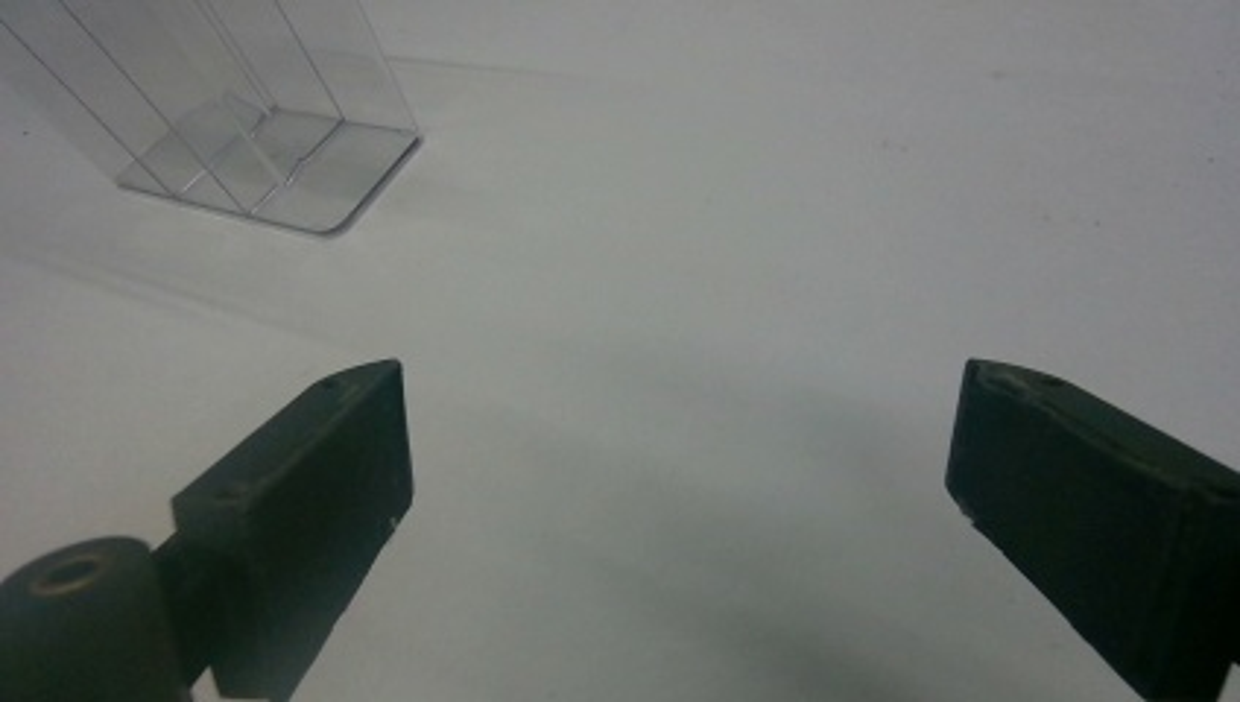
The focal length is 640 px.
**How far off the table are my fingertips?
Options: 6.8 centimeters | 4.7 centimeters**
4.7 centimeters

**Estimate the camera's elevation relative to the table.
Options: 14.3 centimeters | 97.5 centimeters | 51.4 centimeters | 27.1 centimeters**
14.3 centimeters

